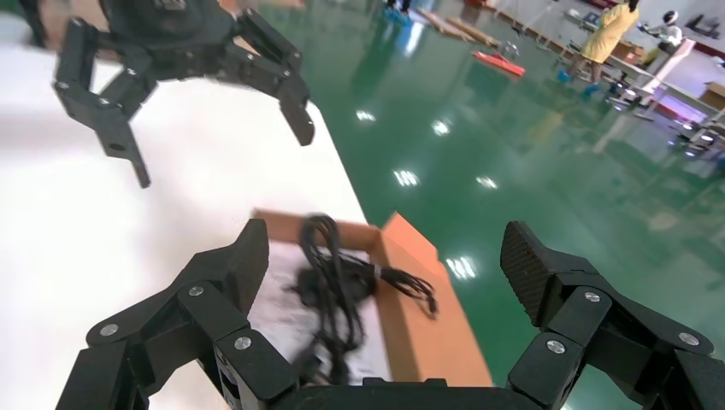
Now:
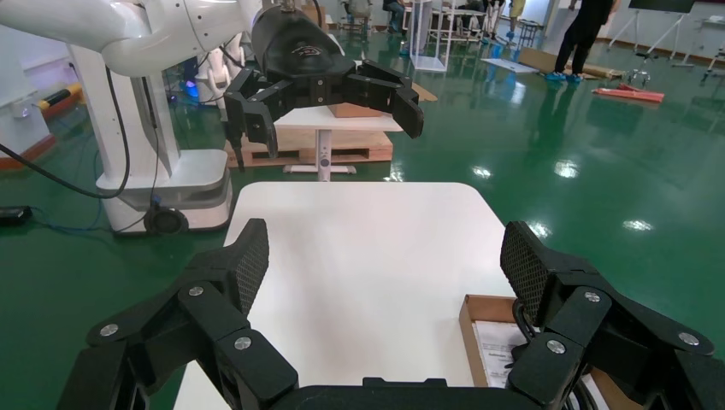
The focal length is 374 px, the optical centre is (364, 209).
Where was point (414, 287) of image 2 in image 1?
[203, 201]
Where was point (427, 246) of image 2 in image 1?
[236, 158]
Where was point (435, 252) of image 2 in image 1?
[244, 165]
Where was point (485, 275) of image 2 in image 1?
[295, 195]
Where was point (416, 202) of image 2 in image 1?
[240, 110]
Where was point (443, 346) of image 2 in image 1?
hidden
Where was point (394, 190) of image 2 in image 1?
[217, 93]
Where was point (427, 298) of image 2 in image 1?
[216, 214]
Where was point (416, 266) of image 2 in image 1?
[214, 179]
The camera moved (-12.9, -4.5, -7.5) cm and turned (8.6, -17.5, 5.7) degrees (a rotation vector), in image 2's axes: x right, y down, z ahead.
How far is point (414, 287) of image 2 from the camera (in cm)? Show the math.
Match in image 1: (203, 201)
Lens distortion: small
With the camera's turn undone = (203, 201) rotated by (-8.6, 17.5, -5.7) degrees = (328, 266)
Disparity in x = 328 - 414 = -86 px
Pixels from centre = 328 - 364 = -36 px
Depth = (focal length * move right - pixels from centre * move ahead) / disparity = (374 * (-12.9) - (-36) * (-7.5)) / (-86) = (-4824.6 - 270) / (-86) = -5094.6 / (-86) = 59.2 cm
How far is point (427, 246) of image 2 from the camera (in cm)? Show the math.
Match in image 1: (236, 158)
Lens distortion: small
With the camera's turn undone = (236, 158) rotated by (-8.6, 17.5, -5.7) degrees = (354, 223)
Disparity in x = 354 - 427 = -73 px
Pixels from centre = 354 - 364 = -10 px
Depth = (focal length * move right - pixels from centre * move ahead) / disparity = (374 * (-12.9) - (-10) * (-7.5)) / (-73) = (-4824.6 - 75) / (-73) = -4899.6 / (-73) = 67.1 cm
